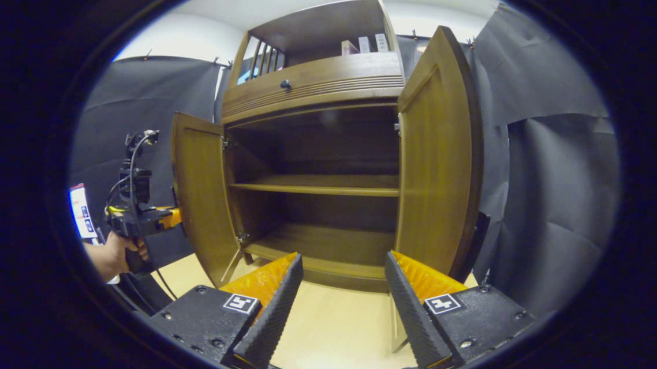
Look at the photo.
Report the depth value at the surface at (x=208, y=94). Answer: 931 mm
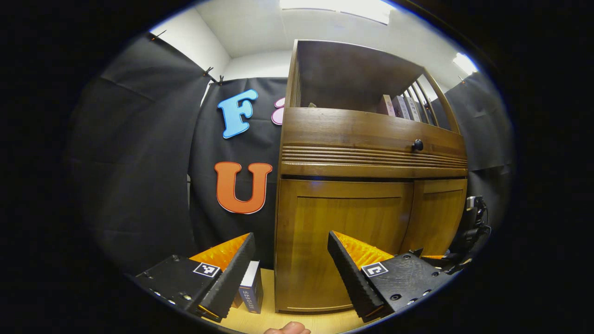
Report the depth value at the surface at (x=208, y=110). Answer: 688 mm
